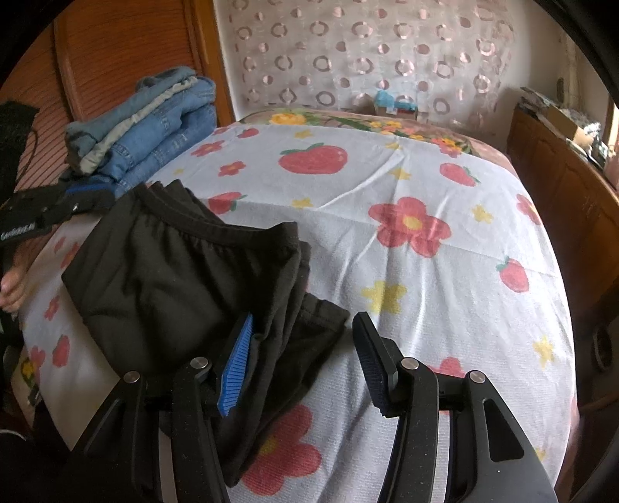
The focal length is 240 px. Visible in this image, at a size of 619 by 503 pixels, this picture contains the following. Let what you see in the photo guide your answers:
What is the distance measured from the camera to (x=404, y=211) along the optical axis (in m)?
0.184

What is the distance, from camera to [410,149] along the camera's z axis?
0.259 metres

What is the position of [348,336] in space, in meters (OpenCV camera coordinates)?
(0.024, 0.043, 0.121)

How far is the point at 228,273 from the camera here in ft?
0.449

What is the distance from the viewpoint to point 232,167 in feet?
0.860

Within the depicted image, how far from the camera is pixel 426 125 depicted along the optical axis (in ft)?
3.365

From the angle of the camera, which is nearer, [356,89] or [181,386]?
[181,386]

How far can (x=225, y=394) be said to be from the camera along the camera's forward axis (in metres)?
0.066

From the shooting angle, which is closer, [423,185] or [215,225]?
[215,225]

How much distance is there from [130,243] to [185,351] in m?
0.106

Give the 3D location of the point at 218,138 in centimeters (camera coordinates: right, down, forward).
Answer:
(-13.9, -19.4, 34.2)

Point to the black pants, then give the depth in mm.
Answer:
[174, 271], 139 mm

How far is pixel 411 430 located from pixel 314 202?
0.592 feet

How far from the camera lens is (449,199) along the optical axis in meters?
0.191

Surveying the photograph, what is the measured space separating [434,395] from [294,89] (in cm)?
215.8

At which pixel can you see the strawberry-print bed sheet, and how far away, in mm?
(426,271), 144 mm

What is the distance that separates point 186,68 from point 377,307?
412 millimetres

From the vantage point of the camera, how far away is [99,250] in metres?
0.143

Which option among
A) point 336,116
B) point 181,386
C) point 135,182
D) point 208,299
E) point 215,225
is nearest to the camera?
point 181,386
